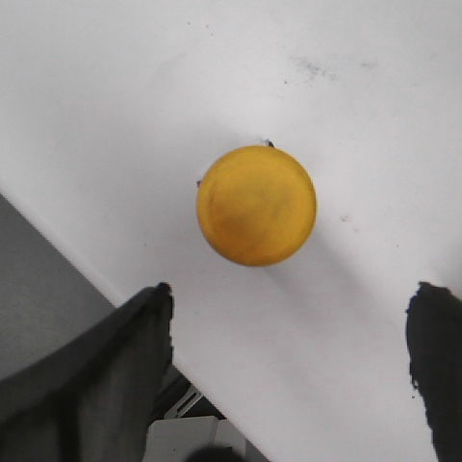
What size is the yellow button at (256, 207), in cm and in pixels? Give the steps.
Actual span ≈ 3.8 cm
Edges: (256, 145), (256, 265)
Apparent span = 265 - 145 = 120 px
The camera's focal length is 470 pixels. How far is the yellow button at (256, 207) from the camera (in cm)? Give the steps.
Depth = focal length * actual span / apparent span = 470 * 3.8 / 120 = 14.9 cm
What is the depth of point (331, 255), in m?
0.231
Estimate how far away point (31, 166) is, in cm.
20.9
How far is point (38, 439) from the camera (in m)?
0.062
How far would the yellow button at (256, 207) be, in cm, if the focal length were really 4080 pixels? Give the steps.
Depth = focal length * actual span / apparent span = 4080 * 3.8 / 120 = 129.2 cm
